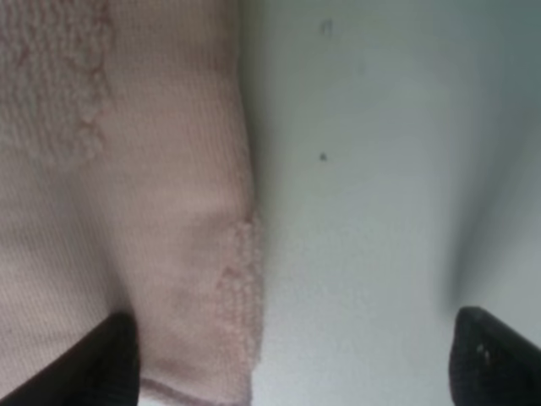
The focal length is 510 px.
Give the 3D distance separating point (414,16) and point (70,189). Report lengths in centimeters. Number only.
7.5

How far apart, point to point, are point (157,18) and point (481,52), in centimeters? Number only.
6.5

Which one is more in the foreground, point (401,206) or point (70,189)?
point (70,189)

How far is point (401,206) from point (496,86), in centimeters? Number only.
3.2

the depth at point (414,16), in centimeters? Number only.
10.3

Can you tell how far point (496,86) is from the camera, in centimeters? Number only.
10.9

distance camera point (481,52)
Report lengths in centimeters. Number only.
10.6

